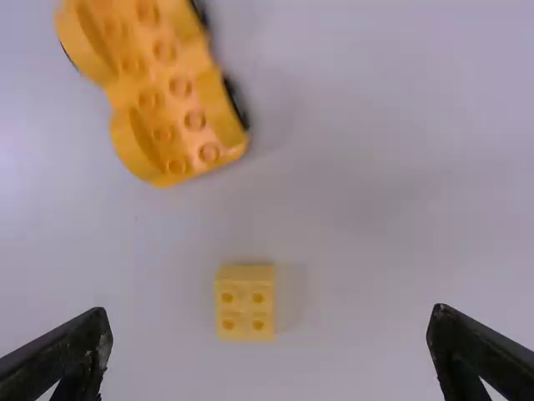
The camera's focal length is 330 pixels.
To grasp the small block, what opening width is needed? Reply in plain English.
Probably around 31 millimeters.
